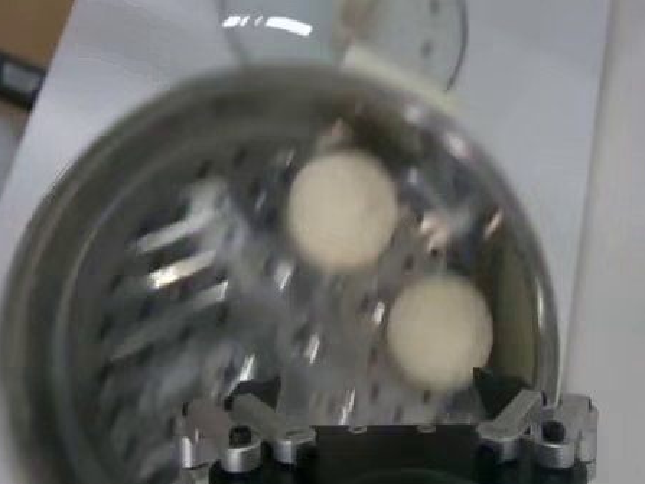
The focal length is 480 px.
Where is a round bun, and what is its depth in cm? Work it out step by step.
Position in the image: (344, 189)
Opposite edges: (341, 152), (341, 270)
Size in pixels = 270 - 152 = 118 px
Real size ≈ 7.9 cm
Distance from the camera = focal length · real size / size in pixels = 480 · 7.9 / 118 = 32.1 cm
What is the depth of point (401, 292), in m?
0.346
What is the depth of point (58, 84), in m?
0.431
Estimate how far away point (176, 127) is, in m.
0.277
